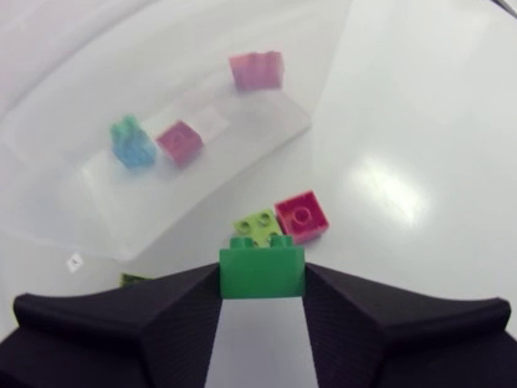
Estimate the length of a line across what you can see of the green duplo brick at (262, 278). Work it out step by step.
Actual size: about 1.9 cm
Edges: (261, 247), (263, 298)
Size in pixels = sqrt((263 - 261)^2 + (298 - 247)^2) = 51 px
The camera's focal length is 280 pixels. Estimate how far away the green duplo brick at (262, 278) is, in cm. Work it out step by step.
Depth = focal length * actual size / size in pixels = 280 * 1.9 / 51 = 10.4 cm
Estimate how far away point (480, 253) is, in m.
0.201
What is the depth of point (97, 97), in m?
0.317
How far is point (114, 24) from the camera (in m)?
0.418
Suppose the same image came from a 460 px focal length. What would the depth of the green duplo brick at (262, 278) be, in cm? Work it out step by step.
Depth = focal length * actual size / size in pixels = 460 * 1.9 / 51 = 17.1 cm
